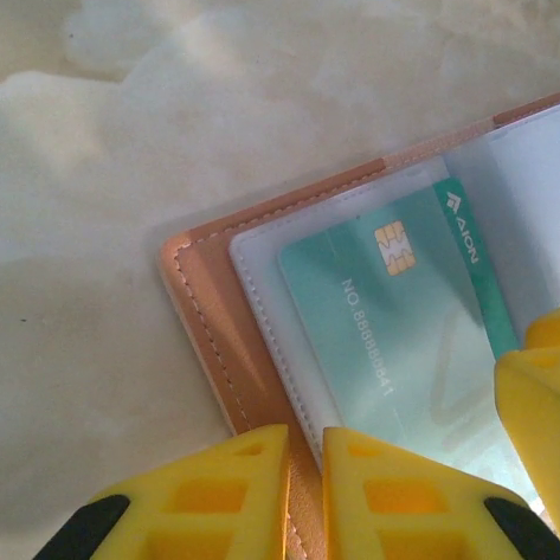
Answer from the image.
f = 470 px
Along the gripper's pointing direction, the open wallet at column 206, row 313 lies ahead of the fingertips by 0.012 m.
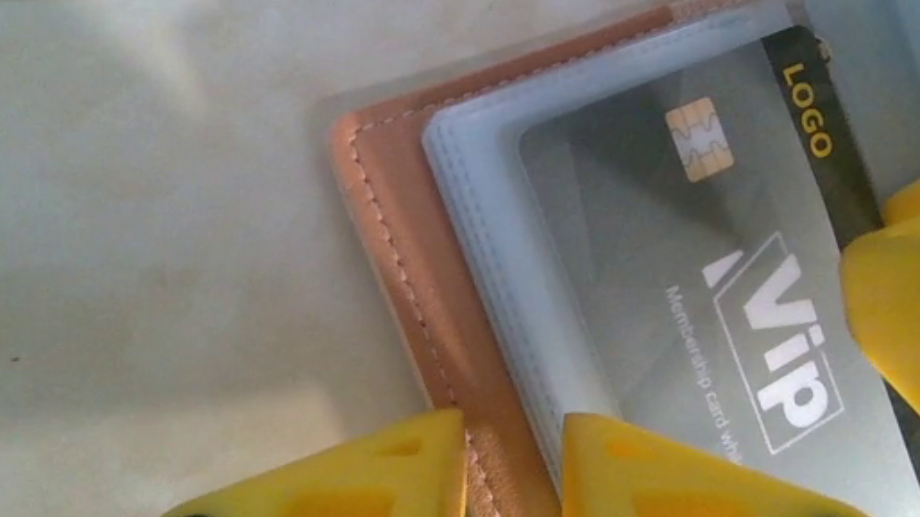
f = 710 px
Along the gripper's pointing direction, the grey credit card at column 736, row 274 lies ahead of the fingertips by 0.020 m.
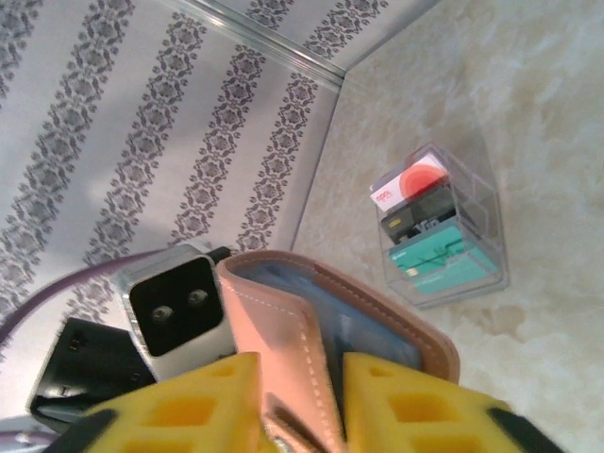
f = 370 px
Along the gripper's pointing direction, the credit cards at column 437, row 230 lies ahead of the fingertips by 0.217 m.
